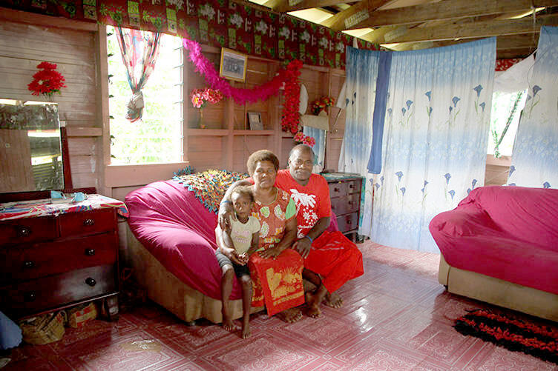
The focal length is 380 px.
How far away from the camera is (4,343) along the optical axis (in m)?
2.17

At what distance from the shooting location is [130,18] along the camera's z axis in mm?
3213

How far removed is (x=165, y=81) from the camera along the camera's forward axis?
12.2 feet

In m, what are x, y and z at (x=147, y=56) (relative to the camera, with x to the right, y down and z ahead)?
(-1.17, -1.15, 3.38)

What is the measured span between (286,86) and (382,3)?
4.75 ft

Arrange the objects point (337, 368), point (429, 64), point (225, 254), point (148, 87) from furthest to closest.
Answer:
point (429, 64)
point (148, 87)
point (225, 254)
point (337, 368)

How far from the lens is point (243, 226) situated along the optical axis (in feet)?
9.20

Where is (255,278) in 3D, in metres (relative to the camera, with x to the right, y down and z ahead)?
(-0.17, 0.67, 2.73)

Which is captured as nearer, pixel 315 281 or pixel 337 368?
pixel 337 368

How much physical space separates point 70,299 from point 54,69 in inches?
67.9

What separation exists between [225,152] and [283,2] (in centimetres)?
184

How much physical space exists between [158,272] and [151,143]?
1.36 metres

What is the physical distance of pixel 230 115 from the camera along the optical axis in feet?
13.4

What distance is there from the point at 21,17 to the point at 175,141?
1.56 metres

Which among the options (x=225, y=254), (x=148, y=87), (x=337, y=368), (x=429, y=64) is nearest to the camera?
(x=337, y=368)

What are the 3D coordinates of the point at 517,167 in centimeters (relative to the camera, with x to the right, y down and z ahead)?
(249, -19, 397)

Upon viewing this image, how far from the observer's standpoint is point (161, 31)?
3406mm

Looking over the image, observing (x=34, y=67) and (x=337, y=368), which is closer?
(x=337, y=368)

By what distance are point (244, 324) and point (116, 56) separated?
2.48 m

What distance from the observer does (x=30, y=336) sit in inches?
97.0

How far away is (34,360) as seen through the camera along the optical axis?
2.31 m

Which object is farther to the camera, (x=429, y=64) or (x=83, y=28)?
(x=429, y=64)

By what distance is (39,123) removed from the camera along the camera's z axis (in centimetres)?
280
